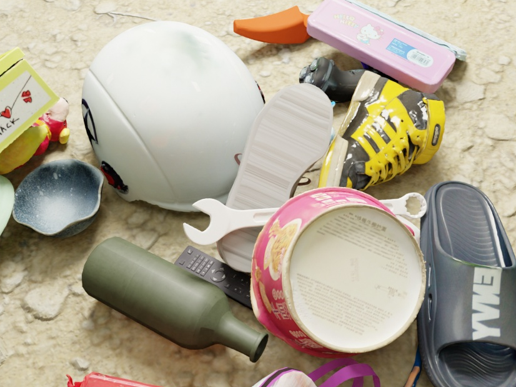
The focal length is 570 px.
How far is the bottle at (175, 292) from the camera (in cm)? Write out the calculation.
Edge pixels: (88, 257), (264, 349)
Real span across the line of sight ≈ 21.0 cm
Apparent span = √((264 − 88)² + (349 − 257)²) = 199 px
Distance from the camera = focal length × real span / apparent span = 570 × 21.0 / 199 = 60.2 cm
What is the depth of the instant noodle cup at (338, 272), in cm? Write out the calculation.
Edge pixels: (250, 273), (425, 273)
Real span across the line of sight ≈ 17.2 cm
Apparent span = 425 − 250 = 175 px
Distance from the camera = focal length × real span / apparent span = 570 × 17.2 / 175 = 56.0 cm
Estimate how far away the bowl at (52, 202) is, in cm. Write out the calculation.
Edge pixels: (14, 198), (101, 198)
Real span across the line of sight ≈ 10.6 cm
Apparent span = 101 − 14 = 87 px
Distance from the camera = focal length × real span / apparent span = 570 × 10.6 / 87 = 69.4 cm
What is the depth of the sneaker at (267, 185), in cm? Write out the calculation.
Edge pixels: (323, 91), (219, 254)
Real span across the line of sight ≈ 22.6 cm
Apparent span = √((323 − 219)² + (254 − 91)²) = 193 px
Distance from the camera = focal length × real span / apparent span = 570 × 22.6 / 193 = 66.7 cm
